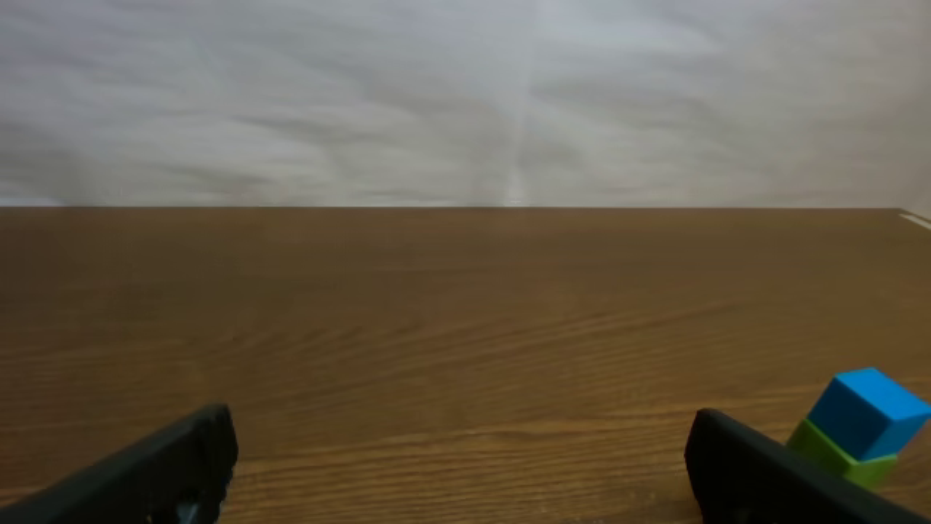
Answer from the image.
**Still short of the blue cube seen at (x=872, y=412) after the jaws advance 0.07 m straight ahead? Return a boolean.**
True

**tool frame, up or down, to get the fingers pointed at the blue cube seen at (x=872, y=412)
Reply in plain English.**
It's down in the gripper's frame.

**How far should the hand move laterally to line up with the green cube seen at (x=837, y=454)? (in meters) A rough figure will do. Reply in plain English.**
0.17 m to the right, approximately.

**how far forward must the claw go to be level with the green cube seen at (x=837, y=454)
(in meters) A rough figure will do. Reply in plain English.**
Estimated 0.10 m.

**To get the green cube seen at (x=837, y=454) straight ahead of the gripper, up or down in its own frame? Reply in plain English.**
Move the gripper down.

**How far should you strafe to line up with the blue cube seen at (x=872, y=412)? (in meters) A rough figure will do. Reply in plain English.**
Just about 0.18 m to the right.

